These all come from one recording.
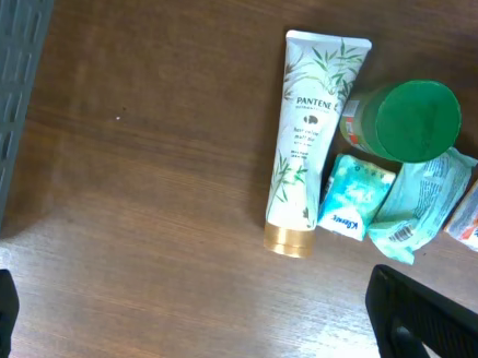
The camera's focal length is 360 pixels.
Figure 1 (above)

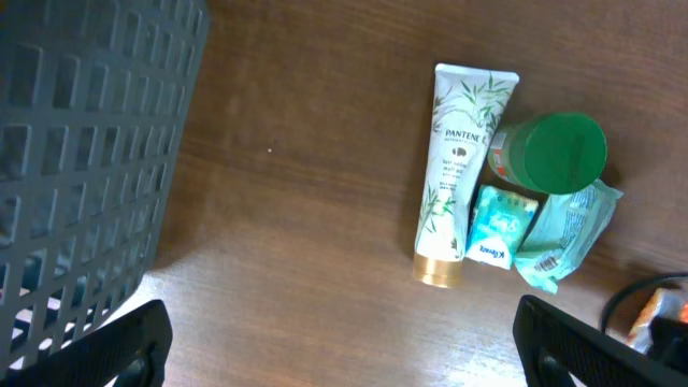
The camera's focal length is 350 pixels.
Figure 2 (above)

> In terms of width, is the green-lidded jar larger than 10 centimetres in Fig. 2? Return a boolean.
false
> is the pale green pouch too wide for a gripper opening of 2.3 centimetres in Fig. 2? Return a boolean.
true
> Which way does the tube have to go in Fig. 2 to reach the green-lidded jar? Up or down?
down
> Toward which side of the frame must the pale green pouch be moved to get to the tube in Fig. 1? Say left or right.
left
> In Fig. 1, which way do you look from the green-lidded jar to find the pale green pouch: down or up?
down
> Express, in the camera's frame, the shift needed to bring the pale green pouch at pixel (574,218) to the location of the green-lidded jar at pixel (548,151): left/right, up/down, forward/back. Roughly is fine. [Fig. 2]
6 centimetres to the left, 6 centimetres up and 6 centimetres back
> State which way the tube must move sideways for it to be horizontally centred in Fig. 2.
left
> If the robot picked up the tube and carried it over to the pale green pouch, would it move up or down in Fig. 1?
down
